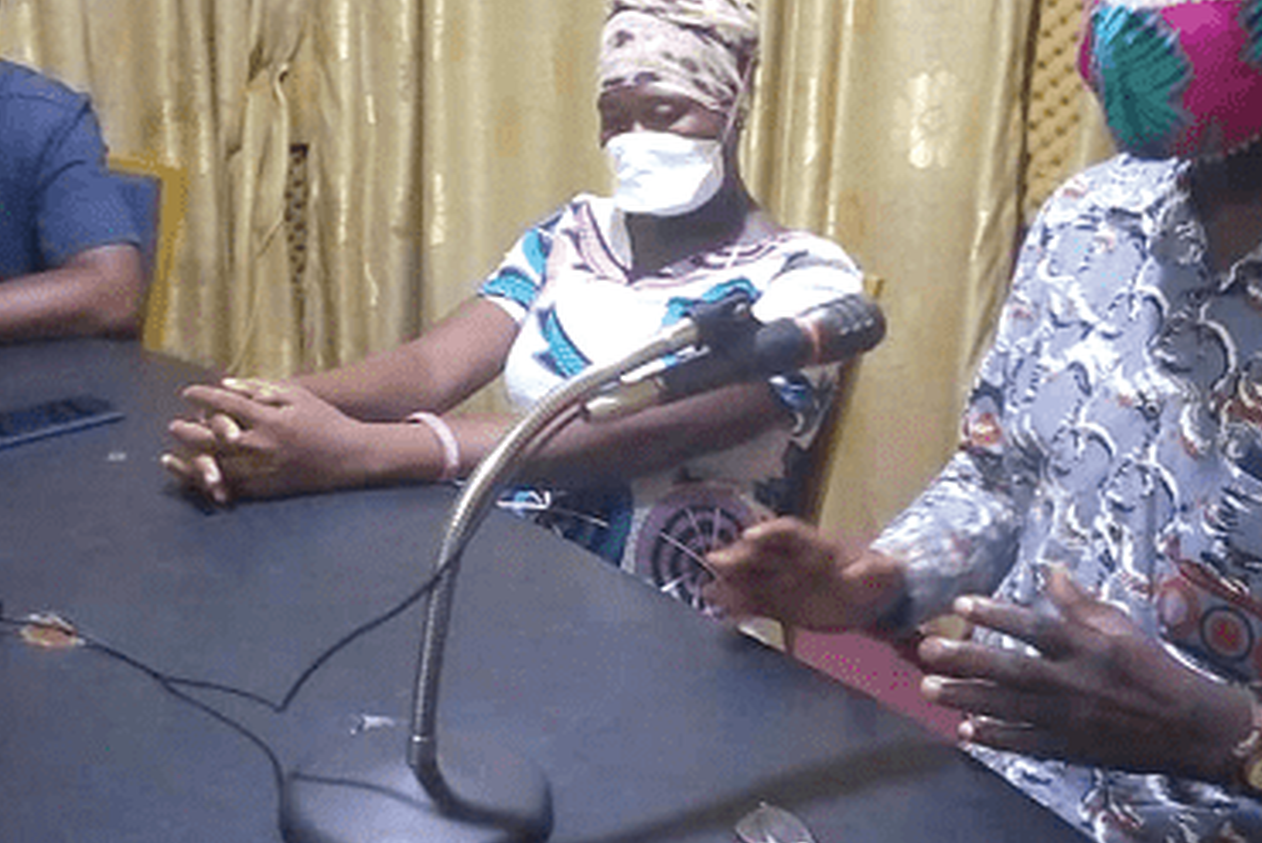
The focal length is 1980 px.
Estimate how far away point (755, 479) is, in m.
1.882
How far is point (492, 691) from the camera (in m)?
1.323
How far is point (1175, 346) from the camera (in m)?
1.420
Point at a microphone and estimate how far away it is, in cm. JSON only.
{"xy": [479, 773], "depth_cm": 120.5}
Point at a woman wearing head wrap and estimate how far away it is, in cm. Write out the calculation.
Location: (581, 325)
Edges: (206, 496), (752, 87)
Apparent size = sqrt((752 - 206)^2 + (496 - 87)^2) = 682 px
Actual size: about 65.2 cm
Depth = focal length * actual size / apparent size = 1980 * 65.2 / 682 = 189.3 cm
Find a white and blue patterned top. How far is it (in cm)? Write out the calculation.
Location: (629, 319)
Edges: (608, 199), (697, 602)
Apparent size = sqrt((697 - 608)^2 + (602 - 199)^2) = 413 px
Actual size: about 39.5 cm
Depth = focal length * actual size / apparent size = 1980 * 39.5 / 413 = 189.4 cm
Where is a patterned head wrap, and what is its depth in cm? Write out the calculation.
Location: (683, 35)
Edges: (612, 5), (755, 66)
Apparent size = sqrt((755 - 612)^2 + (66 - 5)^2) = 155 px
Actual size: about 15.1 cm
Depth = focal length * actual size / apparent size = 1980 * 15.1 / 155 = 192.9 cm
